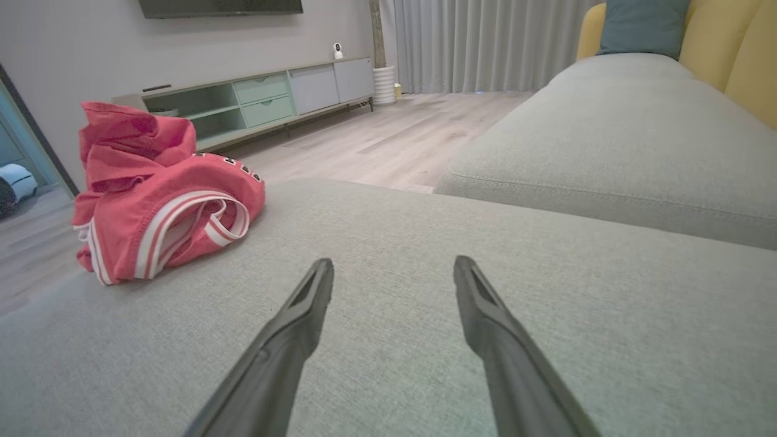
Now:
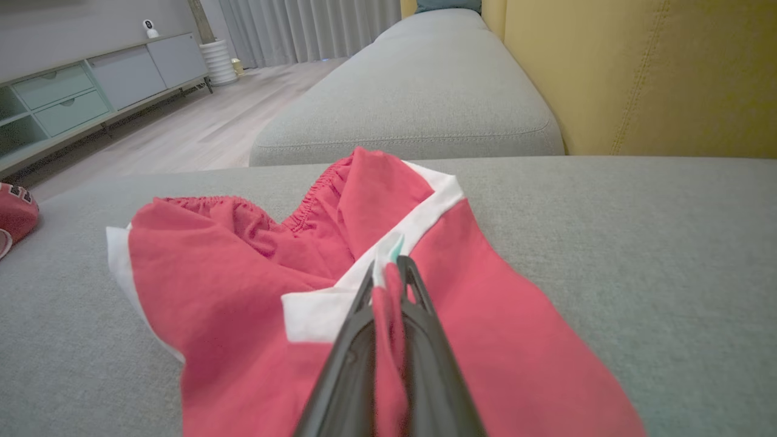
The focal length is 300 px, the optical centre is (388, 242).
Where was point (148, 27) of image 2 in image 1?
[336, 49]
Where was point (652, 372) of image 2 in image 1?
out of view
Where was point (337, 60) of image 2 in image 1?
[493, 94]
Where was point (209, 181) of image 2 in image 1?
[438, 208]
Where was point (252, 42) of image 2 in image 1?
[415, 70]
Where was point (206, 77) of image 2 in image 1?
[371, 97]
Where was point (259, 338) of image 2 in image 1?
out of view
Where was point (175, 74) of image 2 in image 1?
[348, 91]
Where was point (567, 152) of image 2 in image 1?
out of view
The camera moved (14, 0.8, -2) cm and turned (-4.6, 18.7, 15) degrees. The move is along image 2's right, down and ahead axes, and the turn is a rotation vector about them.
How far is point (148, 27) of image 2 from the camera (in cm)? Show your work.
Same point in image 1: (336, 49)
Lens distortion: too large to triangulate
Estimated depth ~ 237.8 cm
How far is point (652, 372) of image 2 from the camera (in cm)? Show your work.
Same point in image 1: out of view, so can't triangulate
Estimated depth ~ 12.0 cm
